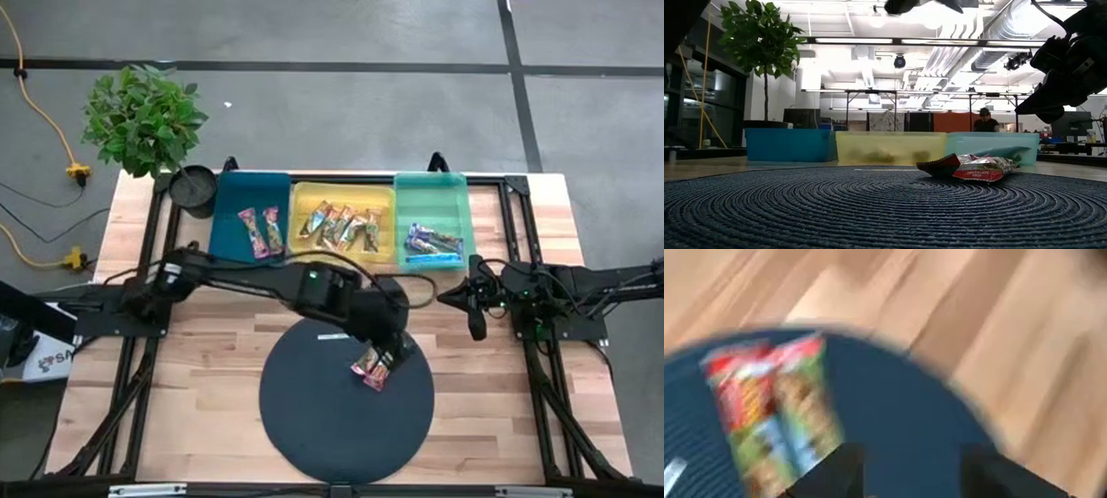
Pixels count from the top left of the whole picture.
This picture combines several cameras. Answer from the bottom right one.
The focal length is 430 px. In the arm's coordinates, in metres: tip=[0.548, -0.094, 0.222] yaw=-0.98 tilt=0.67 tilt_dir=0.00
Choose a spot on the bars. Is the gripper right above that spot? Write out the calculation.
Bars: at (750, 418)
Where the gripper would land: (782, 469)
Gap right in the image: about -0.022 m
Gap up in the image: about 0.033 m
Image right, in the arm's axes = (cos(yaw), sin(yaw)) = (cos(-0.98), sin(-0.98)) = (0.557, -0.830)
Image up, in the arm's axes = (-sin(yaw), cos(yaw)) = (0.830, 0.557)
Move = gap right * image right + gap up * image up = -0.022 * (0.557, -0.830) + 0.033 * (0.830, 0.557) = (0.015, 0.037) m
New position = tip + move = (0.548, -0.094) + (0.015, 0.037) = (0.563, -0.057) m
Length of the move = sqrt(0.015^2 + 0.037^2) = 0.040 m
Lined up (within 0.02 m)? 0.040 >= 0.02, so no
